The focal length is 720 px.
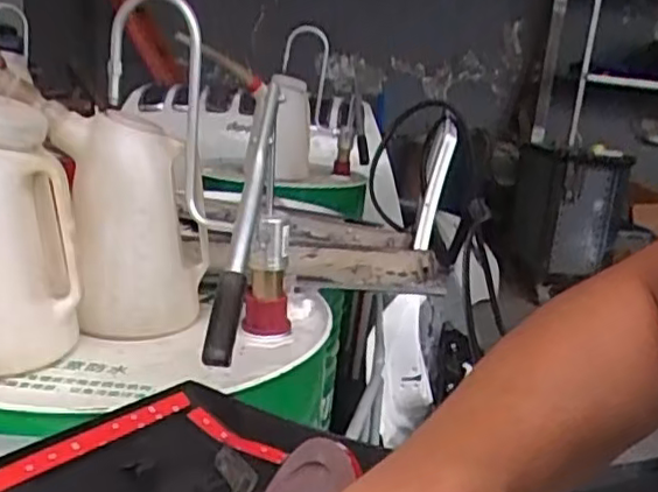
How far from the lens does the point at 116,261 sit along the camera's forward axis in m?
0.891

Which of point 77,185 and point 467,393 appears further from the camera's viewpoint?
point 77,185

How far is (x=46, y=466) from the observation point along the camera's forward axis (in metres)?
0.559

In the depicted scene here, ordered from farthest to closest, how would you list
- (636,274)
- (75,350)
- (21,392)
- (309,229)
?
(309,229)
(75,350)
(21,392)
(636,274)

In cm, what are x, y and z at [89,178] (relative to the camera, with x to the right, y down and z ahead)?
(-28.6, -8.0, 85.3)

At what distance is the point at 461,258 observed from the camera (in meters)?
2.179

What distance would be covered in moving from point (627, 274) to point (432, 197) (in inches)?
56.75

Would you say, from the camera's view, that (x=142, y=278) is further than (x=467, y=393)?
Yes

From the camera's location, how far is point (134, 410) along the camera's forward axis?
0.642 m

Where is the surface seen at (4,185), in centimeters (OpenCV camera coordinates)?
(-35.3, -6.5, 77.3)

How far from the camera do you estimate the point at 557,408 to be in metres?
0.320

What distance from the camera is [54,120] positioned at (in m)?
0.877

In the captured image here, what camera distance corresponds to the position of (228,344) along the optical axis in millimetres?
720

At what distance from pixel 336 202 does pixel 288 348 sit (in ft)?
4.105

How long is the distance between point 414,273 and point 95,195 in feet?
1.791

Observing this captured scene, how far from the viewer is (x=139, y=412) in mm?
644

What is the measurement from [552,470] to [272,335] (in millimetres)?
641

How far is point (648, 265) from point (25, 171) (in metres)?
0.657

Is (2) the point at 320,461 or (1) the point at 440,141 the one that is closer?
(2) the point at 320,461

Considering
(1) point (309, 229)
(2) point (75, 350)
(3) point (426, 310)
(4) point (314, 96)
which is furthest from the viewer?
(4) point (314, 96)

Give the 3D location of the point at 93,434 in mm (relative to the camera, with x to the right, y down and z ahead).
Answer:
(-202, 162, 605)

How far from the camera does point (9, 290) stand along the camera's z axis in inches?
31.06

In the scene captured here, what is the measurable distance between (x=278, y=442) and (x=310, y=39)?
2.257 meters
